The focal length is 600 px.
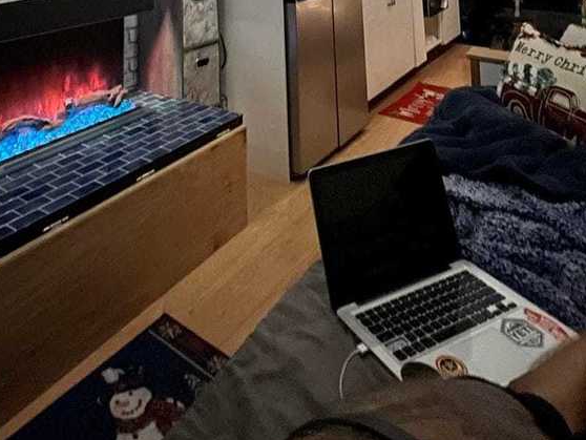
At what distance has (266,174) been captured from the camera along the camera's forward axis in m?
2.75

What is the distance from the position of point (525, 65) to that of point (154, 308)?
1.35 m

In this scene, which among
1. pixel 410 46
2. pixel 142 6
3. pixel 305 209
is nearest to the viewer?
pixel 142 6

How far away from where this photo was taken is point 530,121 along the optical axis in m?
1.68

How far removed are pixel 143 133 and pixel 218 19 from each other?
0.86m

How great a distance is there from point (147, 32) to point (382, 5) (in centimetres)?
161

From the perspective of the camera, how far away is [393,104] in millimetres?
3672

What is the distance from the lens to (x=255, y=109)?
2682 mm

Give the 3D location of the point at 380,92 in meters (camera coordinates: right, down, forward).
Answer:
(0.53, -0.76, 3.63)

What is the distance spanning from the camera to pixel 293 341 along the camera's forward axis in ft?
3.30

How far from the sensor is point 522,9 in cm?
443

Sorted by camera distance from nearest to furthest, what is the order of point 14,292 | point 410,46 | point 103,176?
point 14,292
point 103,176
point 410,46

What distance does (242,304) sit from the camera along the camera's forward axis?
191 centimetres

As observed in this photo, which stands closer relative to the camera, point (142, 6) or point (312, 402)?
point (312, 402)

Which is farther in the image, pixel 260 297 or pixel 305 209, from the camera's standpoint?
pixel 305 209

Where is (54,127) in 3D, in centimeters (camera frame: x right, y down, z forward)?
(-75, -29, 194)

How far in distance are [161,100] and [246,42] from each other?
51 cm

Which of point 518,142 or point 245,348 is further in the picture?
point 518,142

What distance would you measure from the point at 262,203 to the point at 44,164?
94 cm

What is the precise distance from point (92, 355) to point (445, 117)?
1246 millimetres

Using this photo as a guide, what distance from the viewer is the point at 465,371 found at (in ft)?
2.96

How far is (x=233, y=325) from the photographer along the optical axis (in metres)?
1.82

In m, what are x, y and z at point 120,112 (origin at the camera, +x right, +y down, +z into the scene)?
(-0.60, -0.37, 2.13)
